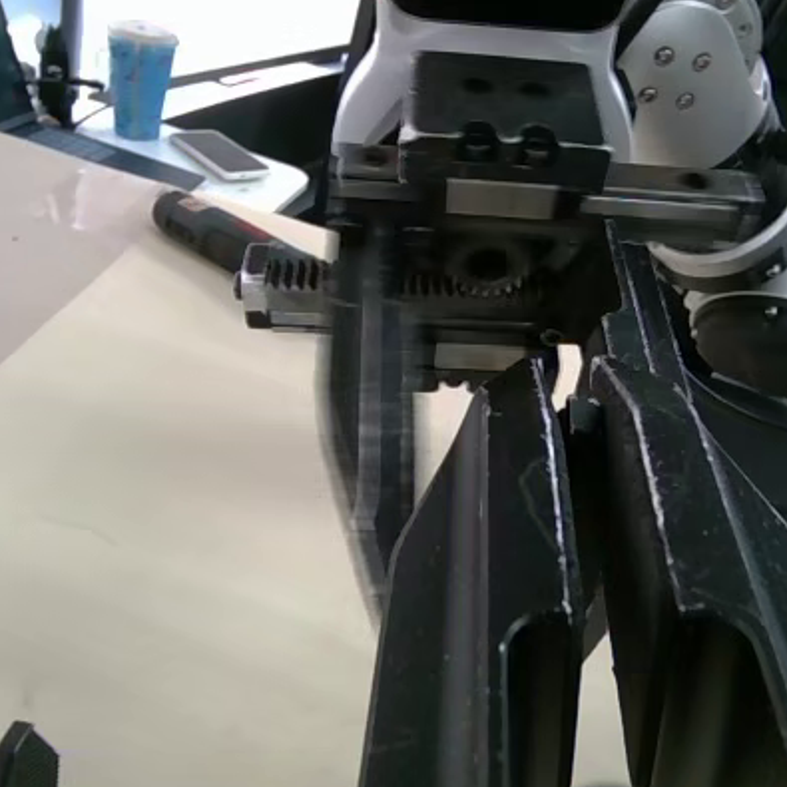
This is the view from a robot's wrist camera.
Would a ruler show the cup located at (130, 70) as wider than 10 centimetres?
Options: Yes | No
No
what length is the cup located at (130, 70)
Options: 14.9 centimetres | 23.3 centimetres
14.9 centimetres
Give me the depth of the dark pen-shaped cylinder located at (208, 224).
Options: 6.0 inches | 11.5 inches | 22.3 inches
22.3 inches
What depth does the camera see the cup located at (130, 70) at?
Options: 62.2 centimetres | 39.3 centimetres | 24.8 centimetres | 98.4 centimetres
98.4 centimetres
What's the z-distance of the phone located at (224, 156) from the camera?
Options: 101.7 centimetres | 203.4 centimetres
101.7 centimetres
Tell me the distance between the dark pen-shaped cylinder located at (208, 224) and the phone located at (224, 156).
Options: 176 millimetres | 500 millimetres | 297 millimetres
500 millimetres
